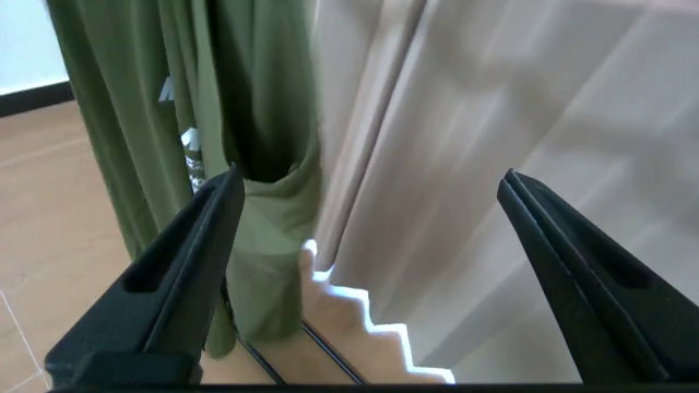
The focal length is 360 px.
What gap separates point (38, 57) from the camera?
136.1 centimetres

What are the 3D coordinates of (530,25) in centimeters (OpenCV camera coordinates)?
(23.8, -22.1, 45.1)

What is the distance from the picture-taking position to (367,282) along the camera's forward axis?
106.0cm

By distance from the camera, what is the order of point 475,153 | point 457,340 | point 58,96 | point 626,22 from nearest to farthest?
1. point 626,22
2. point 475,153
3. point 457,340
4. point 58,96

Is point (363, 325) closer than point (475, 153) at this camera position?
No

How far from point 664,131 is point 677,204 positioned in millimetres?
108

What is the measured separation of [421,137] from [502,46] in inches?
8.21

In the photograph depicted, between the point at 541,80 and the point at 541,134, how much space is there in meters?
0.083

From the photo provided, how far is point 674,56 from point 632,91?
0.164 feet

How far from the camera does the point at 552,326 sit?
0.715 meters

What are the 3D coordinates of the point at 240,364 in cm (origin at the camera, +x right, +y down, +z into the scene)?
(-29.4, 46.9, 98.6)

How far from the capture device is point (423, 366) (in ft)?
3.525

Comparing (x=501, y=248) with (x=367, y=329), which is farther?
(x=367, y=329)

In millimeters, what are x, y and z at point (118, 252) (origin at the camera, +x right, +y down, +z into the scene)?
(-739, 182, 1143)

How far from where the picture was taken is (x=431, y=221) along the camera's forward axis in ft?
2.459

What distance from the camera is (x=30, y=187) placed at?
1.231 meters

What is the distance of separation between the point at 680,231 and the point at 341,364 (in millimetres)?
847

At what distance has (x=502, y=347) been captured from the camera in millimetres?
839

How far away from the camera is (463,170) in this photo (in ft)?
2.082

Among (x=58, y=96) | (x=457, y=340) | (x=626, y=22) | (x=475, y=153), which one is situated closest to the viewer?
(x=626, y=22)

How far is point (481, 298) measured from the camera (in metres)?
0.793

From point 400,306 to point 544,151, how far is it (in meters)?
0.625
